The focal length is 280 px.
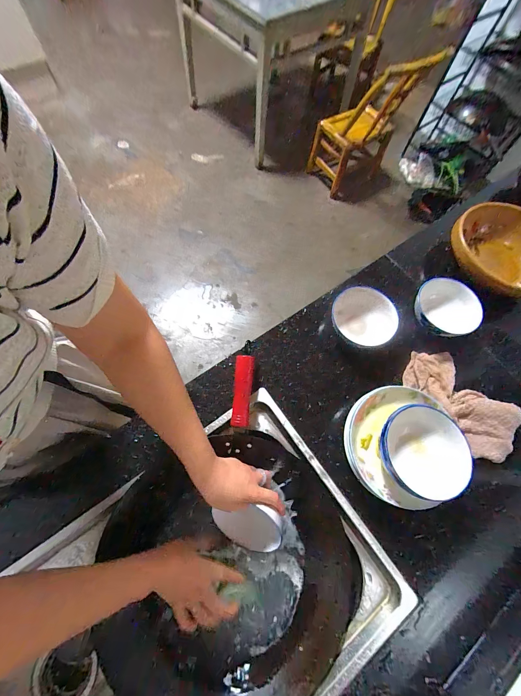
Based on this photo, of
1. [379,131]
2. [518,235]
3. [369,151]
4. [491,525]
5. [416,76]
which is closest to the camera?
[491,525]

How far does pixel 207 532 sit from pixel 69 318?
412mm

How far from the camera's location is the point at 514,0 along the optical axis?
1227mm

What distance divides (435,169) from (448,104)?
0.30 m

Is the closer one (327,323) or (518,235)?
(327,323)

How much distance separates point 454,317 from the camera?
0.56 metres

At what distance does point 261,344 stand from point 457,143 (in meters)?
1.97

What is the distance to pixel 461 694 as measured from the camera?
0.36 metres

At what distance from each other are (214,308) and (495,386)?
1.14 m

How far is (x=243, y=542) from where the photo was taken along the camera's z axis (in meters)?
0.48

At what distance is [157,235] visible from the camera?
5.052 ft

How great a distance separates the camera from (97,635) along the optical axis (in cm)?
40.9

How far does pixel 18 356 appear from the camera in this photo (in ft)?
0.81

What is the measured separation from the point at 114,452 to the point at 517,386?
2.533ft

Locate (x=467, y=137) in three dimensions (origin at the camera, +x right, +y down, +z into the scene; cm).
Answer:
(116.7, -118.2, 158.2)

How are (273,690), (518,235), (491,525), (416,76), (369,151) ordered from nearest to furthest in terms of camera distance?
(273,690) < (491,525) < (518,235) < (416,76) < (369,151)

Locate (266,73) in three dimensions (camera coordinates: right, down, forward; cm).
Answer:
(3.5, -160.2, 164.3)

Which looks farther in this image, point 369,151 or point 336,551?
point 369,151

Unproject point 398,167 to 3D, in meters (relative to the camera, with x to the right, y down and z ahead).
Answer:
(0.859, -1.121, 1.744)

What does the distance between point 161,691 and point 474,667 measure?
421 millimetres

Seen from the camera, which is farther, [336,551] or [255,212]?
[255,212]

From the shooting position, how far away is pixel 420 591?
0.43 metres

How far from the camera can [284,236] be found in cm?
162.2
